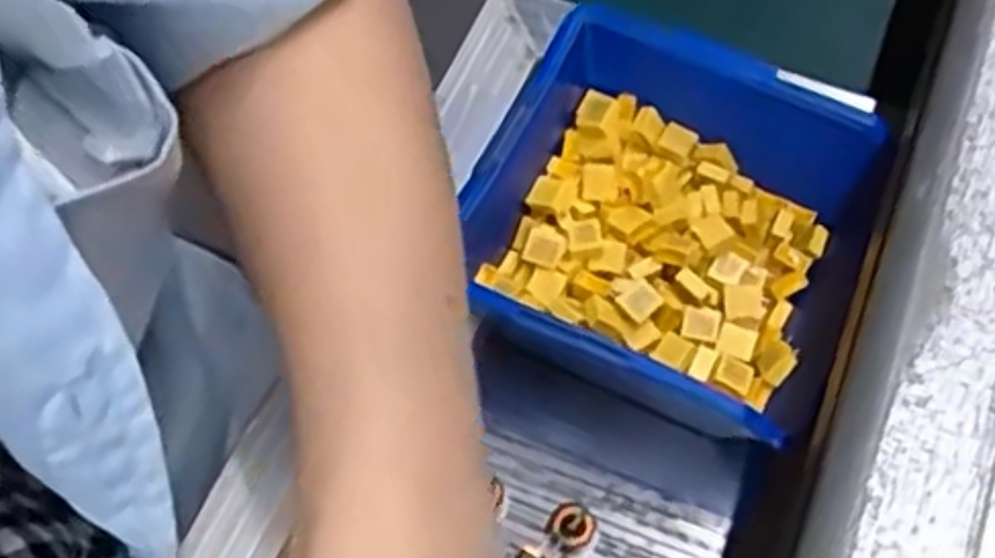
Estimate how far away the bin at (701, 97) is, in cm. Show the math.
Edges: (486, 144), (847, 314)
Actual size ≈ 13.8 cm
Apparent size = √((847 − 486)² + (314 − 144)²) = 399 px
Focal length ≈ 1140 px
Distance from the camera = focal length × actual size ÷ apparent size = 1140 × 13.8 ÷ 399 = 39.4 cm
